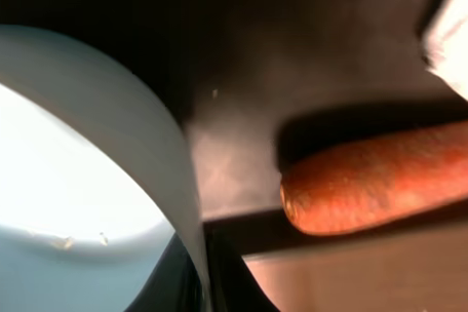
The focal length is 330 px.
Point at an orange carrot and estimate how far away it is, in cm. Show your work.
Position in the image: (390, 177)
Opposite edges: (398, 133), (417, 211)
Size in the image = √((417 - 398)² + (211 - 133)²) = 80 px
Physical size ≈ 3.0 cm
Distance = focal length × physical size / size in the image = 330 × 3.0 / 80 = 12.4 cm
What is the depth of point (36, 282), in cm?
12.8
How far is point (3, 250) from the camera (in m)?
0.129
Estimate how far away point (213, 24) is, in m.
0.110
